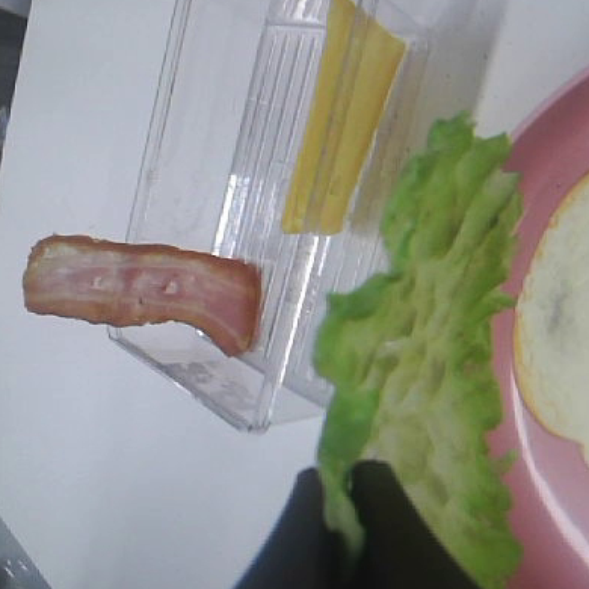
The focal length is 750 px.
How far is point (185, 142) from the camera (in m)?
0.41
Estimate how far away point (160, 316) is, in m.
0.40
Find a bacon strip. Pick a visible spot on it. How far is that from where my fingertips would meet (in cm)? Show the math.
Where the fingertips would meet: pixel (332, 520), depth ≈ 12.0 cm
Bacon strip: pixel (80, 277), depth ≈ 37.5 cm
Forward = object depth - fingertip depth = 37.5 - 12.0 = 25.5 cm
Right of the fingertips ≈ -12.4 cm
Down from the fingertips ≈ -5.5 cm
Straight-line distance = sqrt(forward^2 + right^2 + down^2) = sqrt(25.5^2 + (-12.4)^2 + (-5.5)^2) = 28.9 cm
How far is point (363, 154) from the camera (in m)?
0.33
